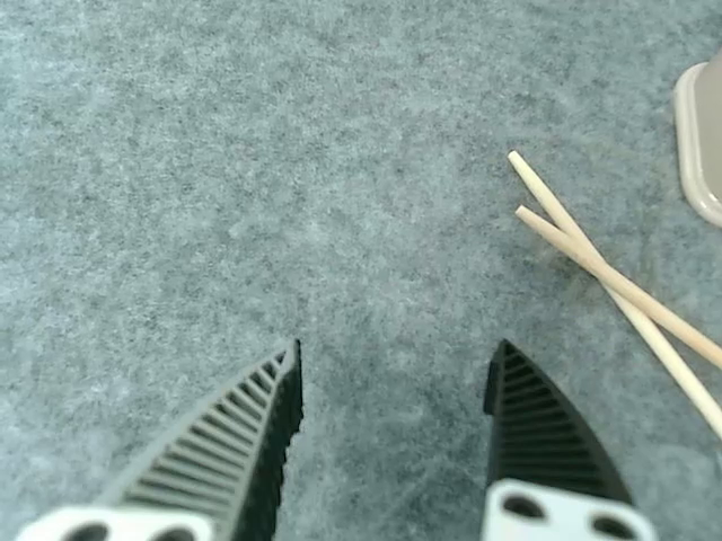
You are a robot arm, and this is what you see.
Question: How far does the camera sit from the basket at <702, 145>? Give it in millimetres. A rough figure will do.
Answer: 162 mm or so.

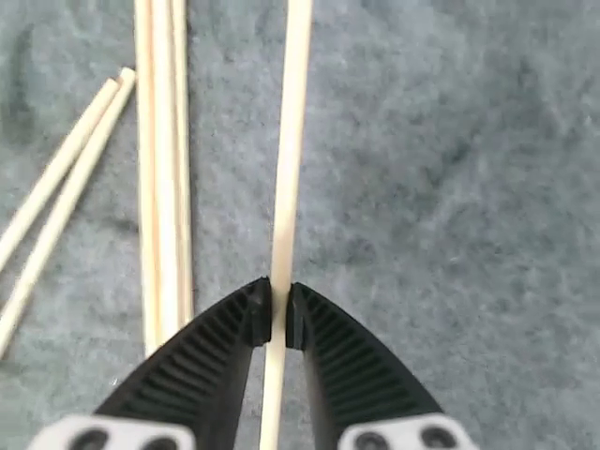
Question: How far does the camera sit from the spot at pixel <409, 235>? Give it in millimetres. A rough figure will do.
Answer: 165 mm or so.

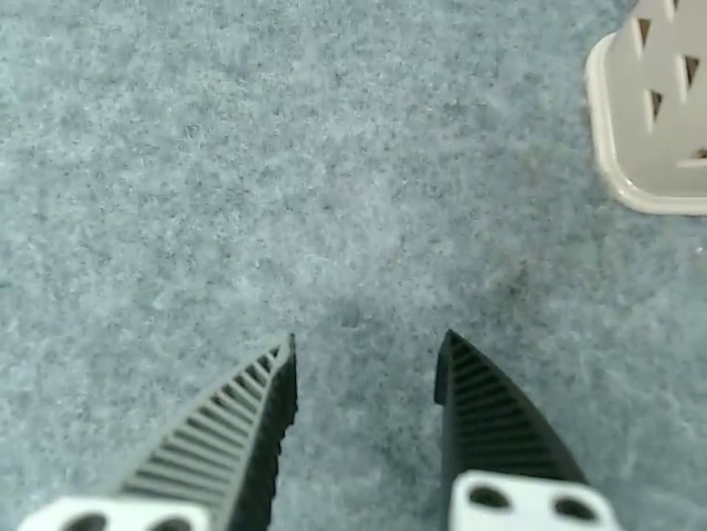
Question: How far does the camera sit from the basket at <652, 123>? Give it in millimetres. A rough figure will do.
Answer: 138 mm or so.

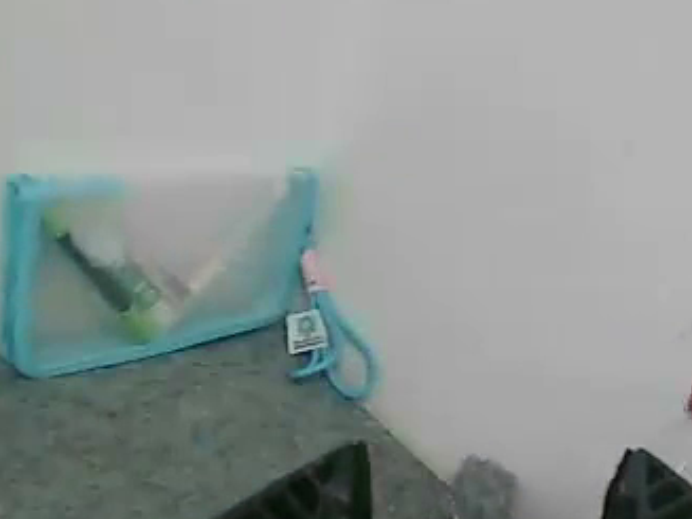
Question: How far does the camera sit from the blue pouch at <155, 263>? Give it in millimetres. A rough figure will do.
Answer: 632 mm or so.

